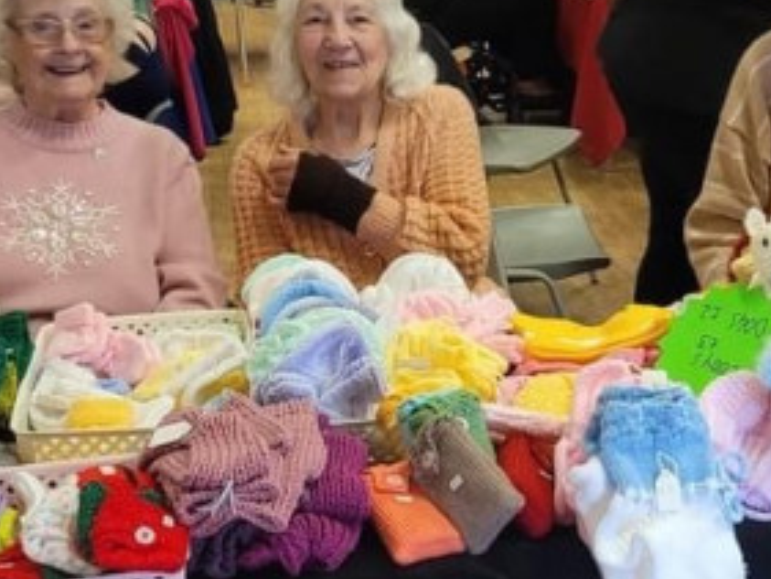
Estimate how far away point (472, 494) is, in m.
1.445
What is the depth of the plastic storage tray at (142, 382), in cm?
150.3
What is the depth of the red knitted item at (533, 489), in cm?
148.6
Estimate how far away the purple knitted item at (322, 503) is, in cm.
141.3
